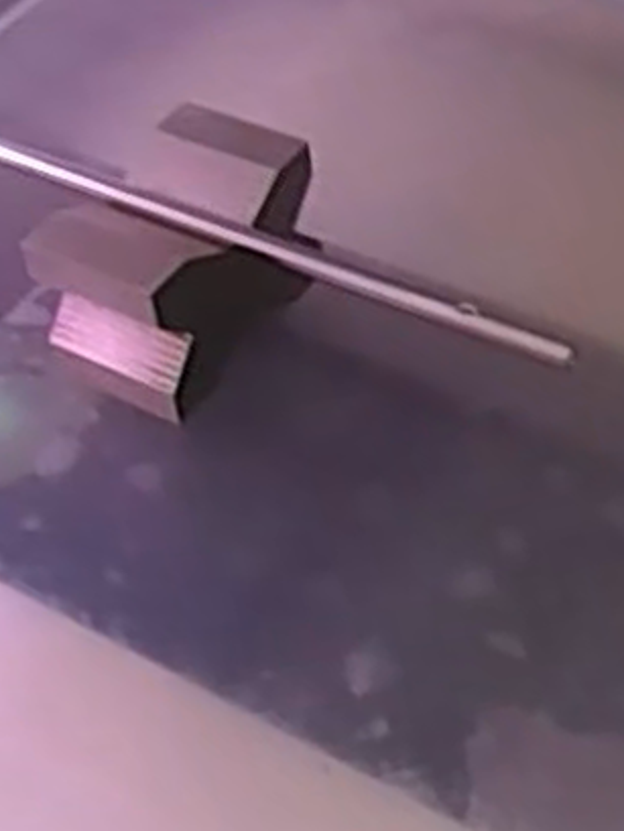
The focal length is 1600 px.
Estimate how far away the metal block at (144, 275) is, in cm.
37.1
